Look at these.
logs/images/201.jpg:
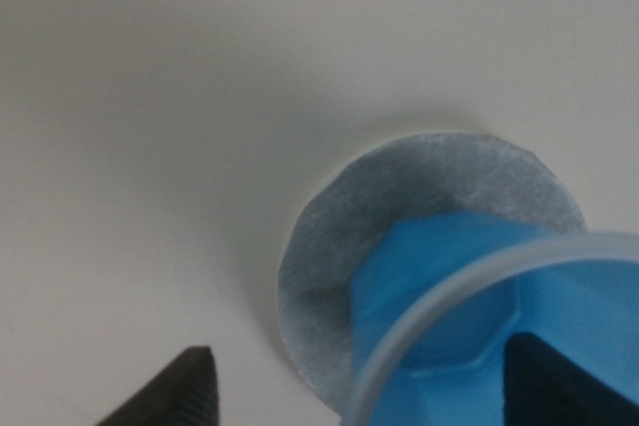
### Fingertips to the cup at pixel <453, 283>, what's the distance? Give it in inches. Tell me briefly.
2.0in, roughly.

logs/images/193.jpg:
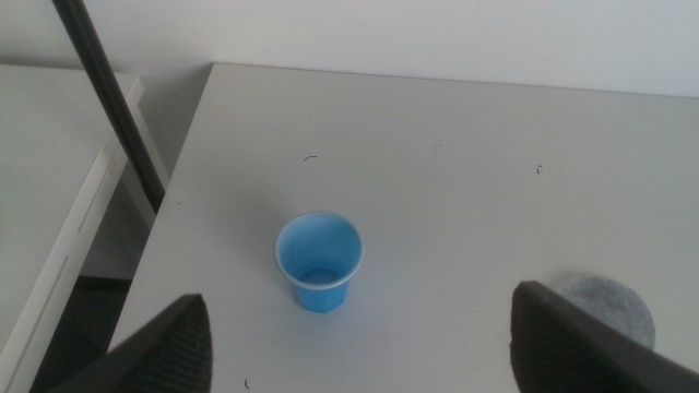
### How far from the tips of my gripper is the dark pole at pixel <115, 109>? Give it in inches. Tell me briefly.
About 15.0in.

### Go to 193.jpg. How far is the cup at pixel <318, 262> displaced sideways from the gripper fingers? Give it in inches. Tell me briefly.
Roughly 1.3in left.

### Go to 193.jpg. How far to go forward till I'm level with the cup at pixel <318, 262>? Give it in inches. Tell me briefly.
Roughly 12.4in.

